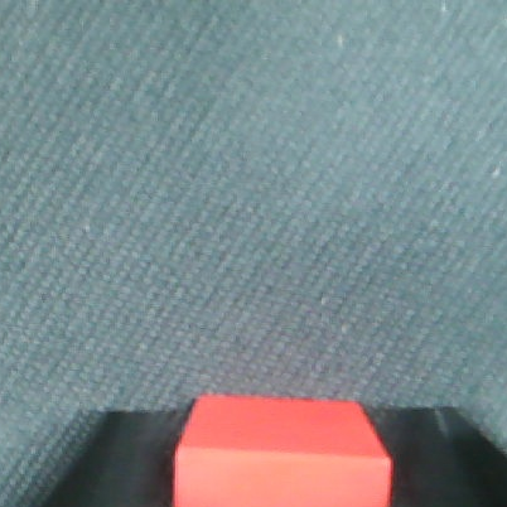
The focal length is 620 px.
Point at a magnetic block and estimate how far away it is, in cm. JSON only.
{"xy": [284, 479], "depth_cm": 9.0}
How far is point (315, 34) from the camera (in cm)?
12.2
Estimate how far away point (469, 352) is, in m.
0.128
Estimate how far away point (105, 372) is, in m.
0.124
